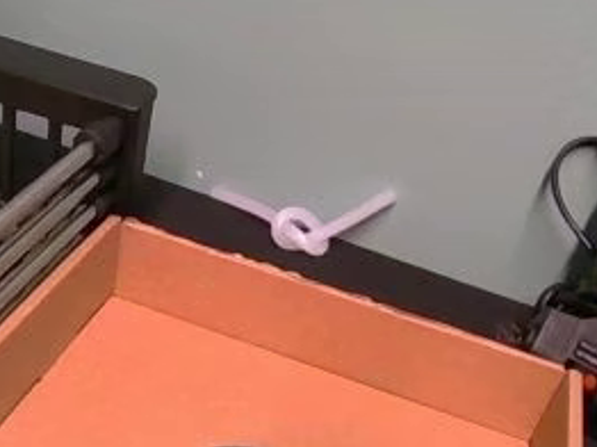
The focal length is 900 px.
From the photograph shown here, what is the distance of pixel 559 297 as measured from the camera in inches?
15.27

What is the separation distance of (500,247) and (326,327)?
0.403 ft

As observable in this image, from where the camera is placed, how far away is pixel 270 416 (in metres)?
0.351

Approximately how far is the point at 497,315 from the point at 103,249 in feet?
0.648

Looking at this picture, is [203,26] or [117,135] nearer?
[117,135]

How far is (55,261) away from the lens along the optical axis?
35.2 cm

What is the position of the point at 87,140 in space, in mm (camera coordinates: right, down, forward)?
(-83, -33, 350)

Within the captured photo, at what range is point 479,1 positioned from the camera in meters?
0.401

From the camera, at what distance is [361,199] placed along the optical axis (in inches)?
18.29

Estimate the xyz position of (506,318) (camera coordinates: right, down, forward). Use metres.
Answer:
(0.102, 0.047, 0.444)

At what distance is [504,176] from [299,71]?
0.111 metres

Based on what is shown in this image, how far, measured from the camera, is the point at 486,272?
18.11 inches

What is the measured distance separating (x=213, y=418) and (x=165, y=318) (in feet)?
0.205

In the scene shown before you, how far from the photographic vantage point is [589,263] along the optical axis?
1.436ft

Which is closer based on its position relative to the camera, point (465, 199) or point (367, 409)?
point (367, 409)

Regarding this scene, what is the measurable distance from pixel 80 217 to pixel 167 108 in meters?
0.133

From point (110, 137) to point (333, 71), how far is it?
0.130 metres

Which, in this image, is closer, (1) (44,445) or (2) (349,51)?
(1) (44,445)

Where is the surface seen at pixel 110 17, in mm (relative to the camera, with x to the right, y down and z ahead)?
(-98, -107, 465)

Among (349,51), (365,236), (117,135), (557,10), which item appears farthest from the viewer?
(365,236)

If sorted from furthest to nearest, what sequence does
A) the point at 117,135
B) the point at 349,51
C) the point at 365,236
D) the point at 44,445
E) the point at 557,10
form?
the point at 365,236, the point at 349,51, the point at 557,10, the point at 117,135, the point at 44,445

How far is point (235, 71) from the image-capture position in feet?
1.494

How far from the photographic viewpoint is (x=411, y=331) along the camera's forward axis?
0.363 meters
